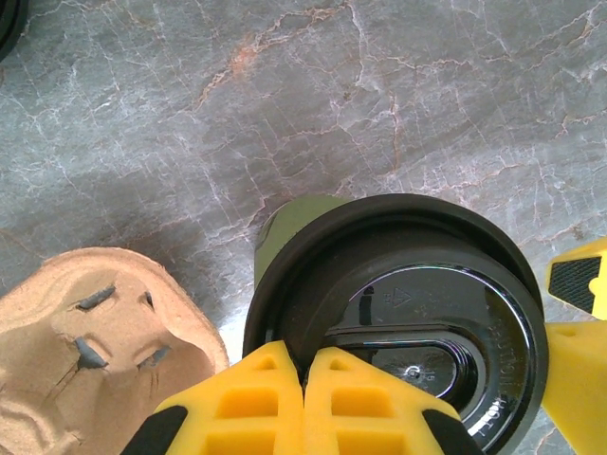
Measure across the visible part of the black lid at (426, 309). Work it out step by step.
Real span ~ 7.5 cm
Opposite edges: (281, 251), (547, 359)
Span in pixels = sqrt((547 - 281)**2 + (359 - 251)**2) = 287 px
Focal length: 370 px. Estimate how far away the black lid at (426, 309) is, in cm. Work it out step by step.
Distance from the camera = focal length * real span / span in pixels = 370 * 7.5 / 287 = 9.7 cm
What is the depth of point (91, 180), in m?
0.191
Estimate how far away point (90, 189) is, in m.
0.192
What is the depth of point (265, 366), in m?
0.081
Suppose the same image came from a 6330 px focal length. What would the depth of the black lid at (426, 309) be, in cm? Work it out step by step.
Distance from the camera = focal length * real span / span in pixels = 6330 * 7.5 / 287 = 165.4 cm
